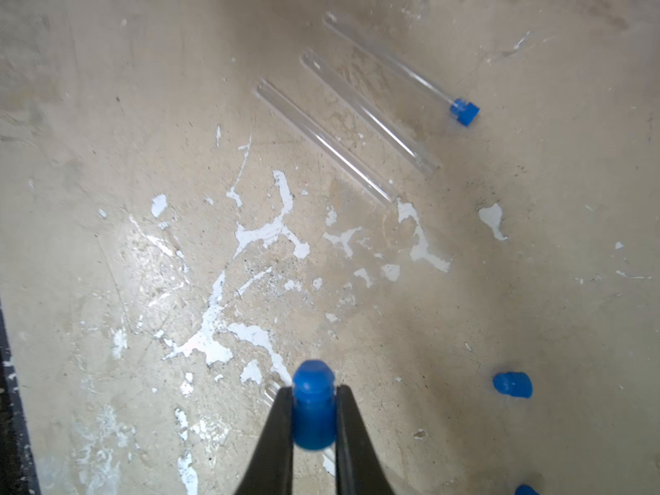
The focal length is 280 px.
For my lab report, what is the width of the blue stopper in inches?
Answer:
0.5 in
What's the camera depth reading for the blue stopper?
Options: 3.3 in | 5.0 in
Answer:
3.3 in
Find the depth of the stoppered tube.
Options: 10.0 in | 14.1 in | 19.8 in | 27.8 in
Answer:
10.0 in
